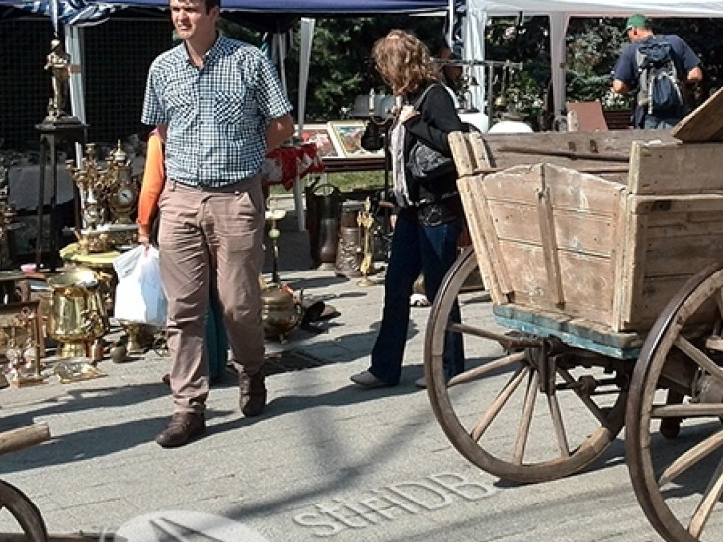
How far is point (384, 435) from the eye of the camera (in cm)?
642

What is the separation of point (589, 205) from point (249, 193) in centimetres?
195

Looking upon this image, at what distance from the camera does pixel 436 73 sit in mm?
7004

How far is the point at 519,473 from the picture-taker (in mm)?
5476

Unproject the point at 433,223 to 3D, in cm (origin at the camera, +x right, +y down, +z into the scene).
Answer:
(31, -20, 686)

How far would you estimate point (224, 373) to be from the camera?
759 centimetres

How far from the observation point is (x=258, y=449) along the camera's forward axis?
6.22 metres

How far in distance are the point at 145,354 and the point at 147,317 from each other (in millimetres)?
901

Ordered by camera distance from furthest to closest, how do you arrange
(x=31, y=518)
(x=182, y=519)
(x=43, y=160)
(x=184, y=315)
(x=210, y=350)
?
(x=43, y=160) > (x=210, y=350) > (x=184, y=315) > (x=182, y=519) > (x=31, y=518)

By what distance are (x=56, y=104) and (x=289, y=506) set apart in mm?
4638

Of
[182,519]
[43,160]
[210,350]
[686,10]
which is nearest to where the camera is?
[182,519]

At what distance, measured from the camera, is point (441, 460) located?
19.7 ft

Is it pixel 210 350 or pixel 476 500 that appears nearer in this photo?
pixel 476 500

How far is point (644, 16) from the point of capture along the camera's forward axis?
12788 mm

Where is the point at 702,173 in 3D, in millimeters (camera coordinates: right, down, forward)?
(974, -279, 4491)

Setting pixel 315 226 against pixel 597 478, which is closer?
pixel 597 478

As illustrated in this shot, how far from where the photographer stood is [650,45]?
1134cm

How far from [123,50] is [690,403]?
9.91 m

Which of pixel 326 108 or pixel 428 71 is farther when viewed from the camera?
pixel 326 108

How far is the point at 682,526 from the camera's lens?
15.3 feet

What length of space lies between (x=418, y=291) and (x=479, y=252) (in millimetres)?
4536

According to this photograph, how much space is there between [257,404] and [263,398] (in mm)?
43

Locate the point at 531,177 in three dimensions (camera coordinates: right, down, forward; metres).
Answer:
(0.53, -0.29, 4.91)
